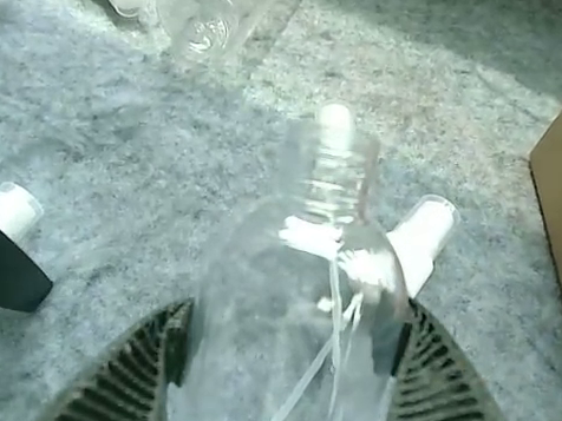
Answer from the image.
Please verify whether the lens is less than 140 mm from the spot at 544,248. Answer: Nope.
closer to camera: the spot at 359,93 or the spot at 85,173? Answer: The spot at 85,173.
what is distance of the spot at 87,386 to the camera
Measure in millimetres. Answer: Approx. 89 mm.
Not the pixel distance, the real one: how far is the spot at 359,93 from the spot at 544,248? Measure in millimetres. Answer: Approx. 106 mm.
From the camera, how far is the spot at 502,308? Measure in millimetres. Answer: Approx. 203 mm.
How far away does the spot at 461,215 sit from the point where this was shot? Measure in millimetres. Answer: Approx. 223 mm.
